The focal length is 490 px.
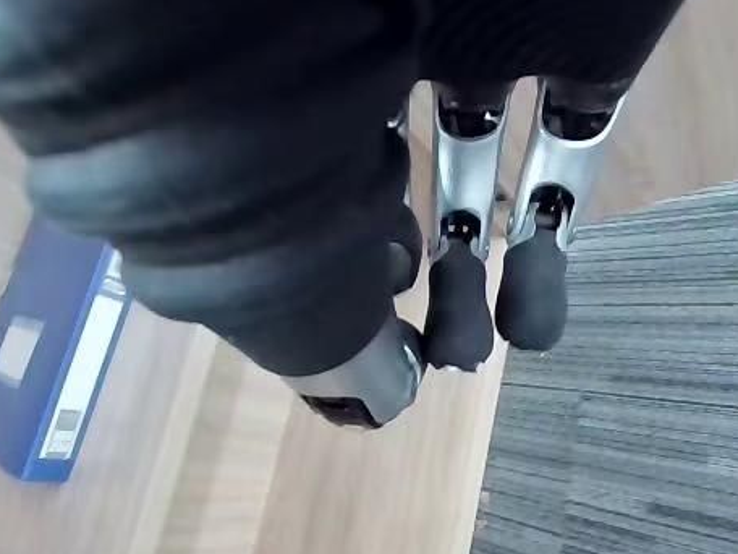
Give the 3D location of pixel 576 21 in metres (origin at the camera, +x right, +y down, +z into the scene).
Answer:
(0.028, -0.034, 0.069)

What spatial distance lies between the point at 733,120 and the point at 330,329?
54.4 cm

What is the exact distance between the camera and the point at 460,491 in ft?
1.978

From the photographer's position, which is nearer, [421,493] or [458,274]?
[458,274]

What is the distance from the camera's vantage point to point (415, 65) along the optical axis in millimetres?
67

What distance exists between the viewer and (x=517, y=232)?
0.394 feet

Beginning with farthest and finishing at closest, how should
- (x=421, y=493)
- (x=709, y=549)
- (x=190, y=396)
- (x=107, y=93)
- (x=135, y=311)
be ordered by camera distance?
(x=421, y=493)
(x=709, y=549)
(x=135, y=311)
(x=190, y=396)
(x=107, y=93)

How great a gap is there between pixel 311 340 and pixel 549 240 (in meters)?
0.066

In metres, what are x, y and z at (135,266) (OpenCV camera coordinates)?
(-0.035, -0.001, 0.075)

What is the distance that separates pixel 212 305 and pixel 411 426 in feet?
2.089

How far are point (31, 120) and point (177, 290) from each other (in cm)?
2.7

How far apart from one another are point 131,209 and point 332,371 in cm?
4.9

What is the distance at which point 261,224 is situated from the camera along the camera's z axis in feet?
0.223

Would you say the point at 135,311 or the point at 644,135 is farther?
the point at 644,135

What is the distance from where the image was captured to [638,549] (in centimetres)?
50.3

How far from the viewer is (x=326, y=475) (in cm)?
71.7

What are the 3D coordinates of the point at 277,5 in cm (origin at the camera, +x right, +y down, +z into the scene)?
(-0.9, -2.7, 5.2)

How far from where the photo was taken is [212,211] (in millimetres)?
65

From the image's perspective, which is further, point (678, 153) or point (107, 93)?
point (678, 153)

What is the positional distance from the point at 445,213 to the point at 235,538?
74.0 cm

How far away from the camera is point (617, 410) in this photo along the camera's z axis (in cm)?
57.6

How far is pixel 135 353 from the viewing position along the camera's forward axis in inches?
14.88

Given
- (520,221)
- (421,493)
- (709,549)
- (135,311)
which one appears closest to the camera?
(520,221)
